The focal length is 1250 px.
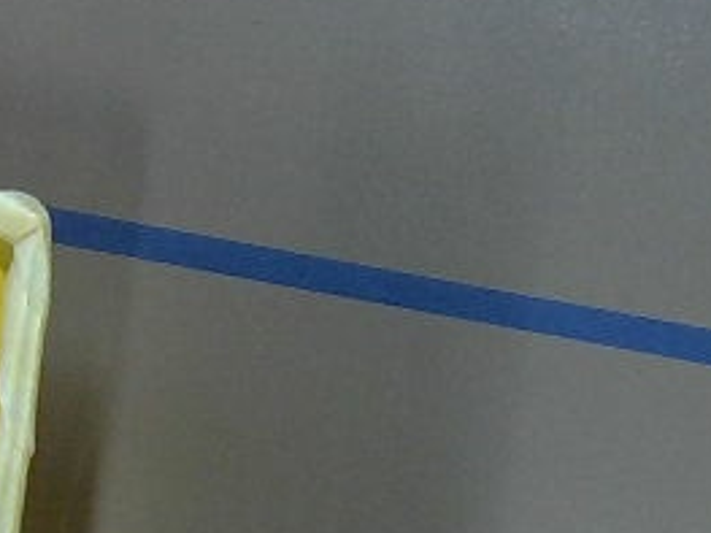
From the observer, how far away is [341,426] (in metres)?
0.356

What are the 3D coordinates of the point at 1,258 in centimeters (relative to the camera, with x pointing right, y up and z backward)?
(-8.0, 0.1, -30.2)

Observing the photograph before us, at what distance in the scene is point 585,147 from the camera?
0.356 m

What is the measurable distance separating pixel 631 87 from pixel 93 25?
0.155 metres

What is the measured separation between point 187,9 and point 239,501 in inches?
5.56

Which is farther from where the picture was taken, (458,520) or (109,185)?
(109,185)

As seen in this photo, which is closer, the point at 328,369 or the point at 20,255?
the point at 20,255

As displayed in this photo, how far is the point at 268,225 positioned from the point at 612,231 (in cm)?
9.8

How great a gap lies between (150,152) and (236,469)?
94 millimetres

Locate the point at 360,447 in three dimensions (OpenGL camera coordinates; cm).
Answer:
(0.1, -5.1, -35.5)

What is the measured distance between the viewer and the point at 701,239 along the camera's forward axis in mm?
349

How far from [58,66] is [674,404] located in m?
0.201

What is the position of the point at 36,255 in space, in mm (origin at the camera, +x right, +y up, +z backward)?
(-71, 2, -294)

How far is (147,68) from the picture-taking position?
37.5 cm

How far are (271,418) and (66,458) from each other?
59 mm

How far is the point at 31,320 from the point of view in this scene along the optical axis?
0.295 m

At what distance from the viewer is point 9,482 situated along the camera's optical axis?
29.1 cm

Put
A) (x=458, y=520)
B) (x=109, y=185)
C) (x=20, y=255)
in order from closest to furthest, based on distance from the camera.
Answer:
(x=20, y=255), (x=458, y=520), (x=109, y=185)

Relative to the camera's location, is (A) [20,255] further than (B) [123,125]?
No

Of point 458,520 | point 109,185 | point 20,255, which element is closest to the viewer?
point 20,255

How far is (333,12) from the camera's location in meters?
0.370

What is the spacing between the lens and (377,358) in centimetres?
35.7

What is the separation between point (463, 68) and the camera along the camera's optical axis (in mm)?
363
